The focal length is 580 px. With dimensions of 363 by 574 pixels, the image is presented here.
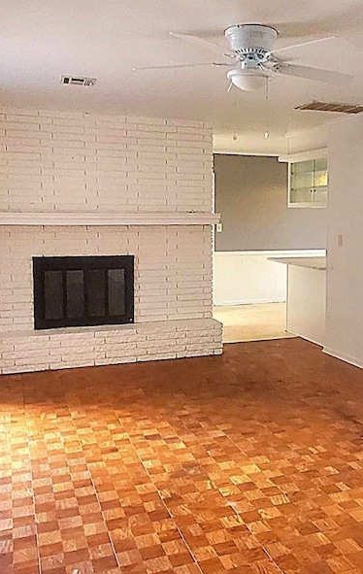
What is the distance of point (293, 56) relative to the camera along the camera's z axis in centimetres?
339

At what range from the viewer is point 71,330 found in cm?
563

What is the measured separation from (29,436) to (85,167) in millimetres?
2732

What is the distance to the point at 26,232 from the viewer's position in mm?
5498

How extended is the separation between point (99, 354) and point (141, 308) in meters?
0.65

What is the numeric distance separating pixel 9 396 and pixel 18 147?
2241mm

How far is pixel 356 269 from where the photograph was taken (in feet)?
17.5

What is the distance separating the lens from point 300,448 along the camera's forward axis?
3.47 m

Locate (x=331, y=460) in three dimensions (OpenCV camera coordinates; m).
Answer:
(0.86, 0.99, 3.28)

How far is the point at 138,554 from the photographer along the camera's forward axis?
2451 mm

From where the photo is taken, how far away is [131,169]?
570 cm

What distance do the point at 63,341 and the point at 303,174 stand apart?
3618 millimetres

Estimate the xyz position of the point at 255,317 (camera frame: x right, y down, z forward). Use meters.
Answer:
(1.05, 0.42, 8.15)

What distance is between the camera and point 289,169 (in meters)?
7.45

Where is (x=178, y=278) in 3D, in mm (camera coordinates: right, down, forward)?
(-30, -93, 6018)

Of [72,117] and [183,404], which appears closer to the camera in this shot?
[183,404]

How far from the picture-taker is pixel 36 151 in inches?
213

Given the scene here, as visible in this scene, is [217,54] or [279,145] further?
[279,145]

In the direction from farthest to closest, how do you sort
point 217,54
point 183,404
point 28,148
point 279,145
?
1. point 279,145
2. point 28,148
3. point 183,404
4. point 217,54

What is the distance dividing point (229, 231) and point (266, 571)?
6705mm

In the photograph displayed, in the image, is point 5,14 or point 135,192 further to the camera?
point 135,192

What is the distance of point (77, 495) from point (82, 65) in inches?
100

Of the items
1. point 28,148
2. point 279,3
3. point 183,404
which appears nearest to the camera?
point 279,3
